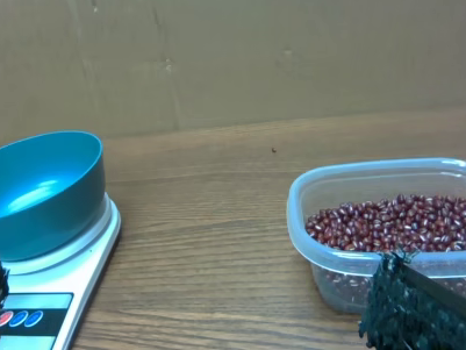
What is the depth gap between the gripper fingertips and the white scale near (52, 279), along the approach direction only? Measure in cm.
18.5 cm in the pointing direction.

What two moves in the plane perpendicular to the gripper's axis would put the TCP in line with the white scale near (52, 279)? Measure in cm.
You'd move 12.7 cm left and 18.7 cm down.

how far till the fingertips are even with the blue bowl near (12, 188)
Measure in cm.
Close to 30.2 cm.

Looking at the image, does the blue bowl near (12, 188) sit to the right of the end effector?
No

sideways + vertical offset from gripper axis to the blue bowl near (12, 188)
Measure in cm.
Move the gripper 21.1 cm left and 16.4 cm down.

